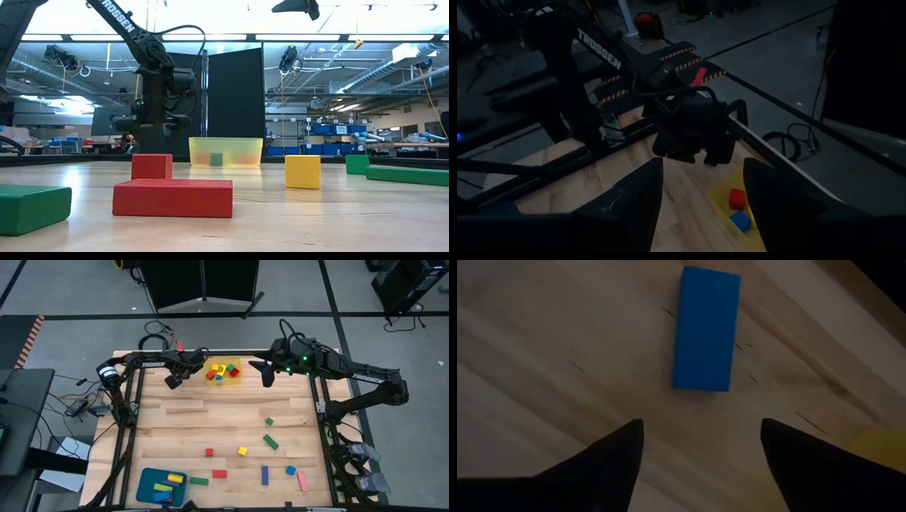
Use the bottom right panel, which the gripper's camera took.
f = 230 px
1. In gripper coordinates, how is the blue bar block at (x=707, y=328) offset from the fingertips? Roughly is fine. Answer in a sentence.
From the current fingertip position, the blue bar block at (x=707, y=328) is reached by moving 0 centimetres right, 5 centimetres up and 2 centimetres forward.
